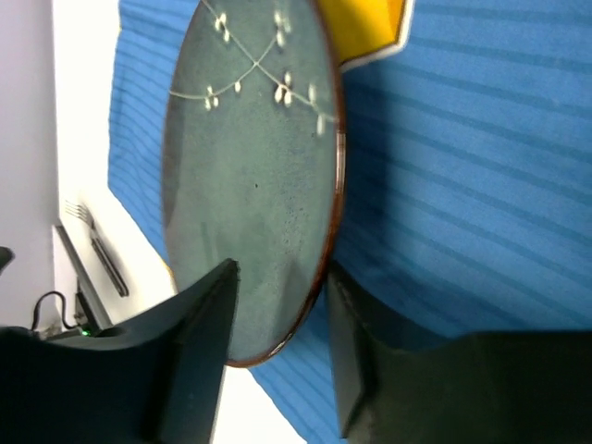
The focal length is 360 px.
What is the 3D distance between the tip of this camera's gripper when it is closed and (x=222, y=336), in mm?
39

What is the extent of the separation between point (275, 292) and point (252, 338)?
32 millimetres

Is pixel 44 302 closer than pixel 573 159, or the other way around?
pixel 573 159

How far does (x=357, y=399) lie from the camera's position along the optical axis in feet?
0.255

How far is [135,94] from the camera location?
1.143 ft

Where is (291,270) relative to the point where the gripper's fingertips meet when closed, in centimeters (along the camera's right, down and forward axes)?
(0.4, 0.4, 2.3)

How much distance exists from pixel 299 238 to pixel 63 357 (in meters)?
0.130

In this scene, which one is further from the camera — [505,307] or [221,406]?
[221,406]

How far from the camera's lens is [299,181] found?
169 millimetres

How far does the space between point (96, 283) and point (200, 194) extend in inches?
16.48

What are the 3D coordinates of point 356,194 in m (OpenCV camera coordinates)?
(0.028, -0.015, 0.168)

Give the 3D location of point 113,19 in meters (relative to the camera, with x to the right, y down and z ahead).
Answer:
(-0.194, -0.220, 0.379)

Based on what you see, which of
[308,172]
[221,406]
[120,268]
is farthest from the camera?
[120,268]

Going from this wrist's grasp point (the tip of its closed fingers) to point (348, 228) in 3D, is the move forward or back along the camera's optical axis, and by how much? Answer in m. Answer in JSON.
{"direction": "forward", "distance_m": 0.025}

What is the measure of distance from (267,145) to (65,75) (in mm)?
537

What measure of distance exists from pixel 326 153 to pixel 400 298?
70 mm

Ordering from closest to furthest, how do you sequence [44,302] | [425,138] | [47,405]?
[47,405] < [425,138] < [44,302]

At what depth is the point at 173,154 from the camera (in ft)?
0.878

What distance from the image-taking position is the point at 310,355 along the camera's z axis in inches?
8.09

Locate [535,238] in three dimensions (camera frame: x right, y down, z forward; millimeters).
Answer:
(78, 3, 118)

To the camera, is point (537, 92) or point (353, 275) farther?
point (353, 275)

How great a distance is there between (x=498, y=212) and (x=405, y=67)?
0.067m

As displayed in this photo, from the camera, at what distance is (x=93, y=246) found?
508 millimetres

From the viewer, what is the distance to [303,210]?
166mm

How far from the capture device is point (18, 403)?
0.124ft

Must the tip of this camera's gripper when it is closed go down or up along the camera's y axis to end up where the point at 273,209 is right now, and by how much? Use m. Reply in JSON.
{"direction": "up", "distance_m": 0.026}

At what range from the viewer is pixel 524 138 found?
0.117 meters
